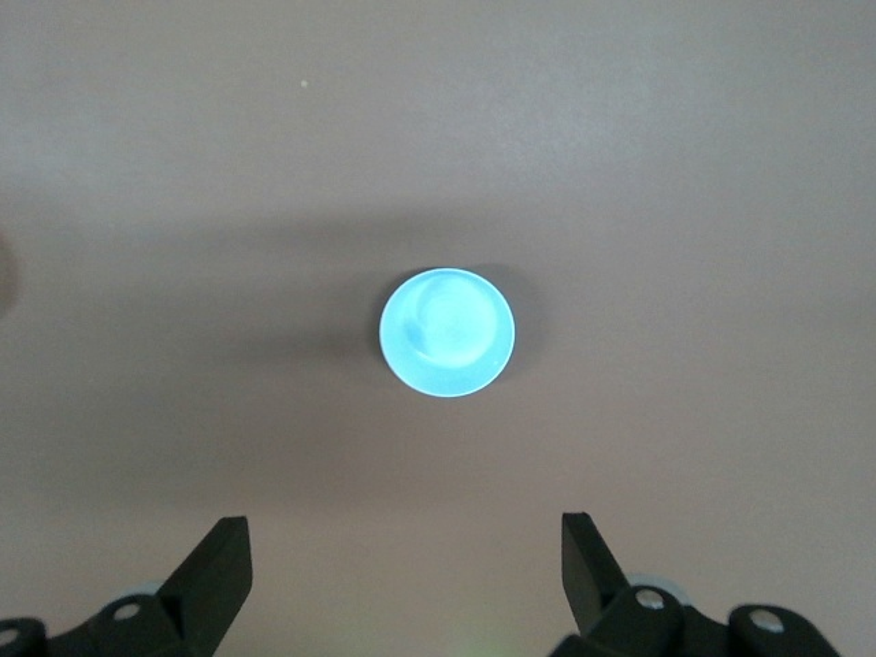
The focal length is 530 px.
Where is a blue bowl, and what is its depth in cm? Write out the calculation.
Location: (448, 320)
Endpoints: (379, 332), (513, 332)
Size in the image = 513 - 379 = 134 px
Actual size ≈ 12.2 cm
Depth = focal length × actual size / size in the image = 530 × 12.2 / 134 = 48.3 cm
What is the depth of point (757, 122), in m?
0.45
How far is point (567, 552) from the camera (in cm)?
14.4
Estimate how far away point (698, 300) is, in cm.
49.5
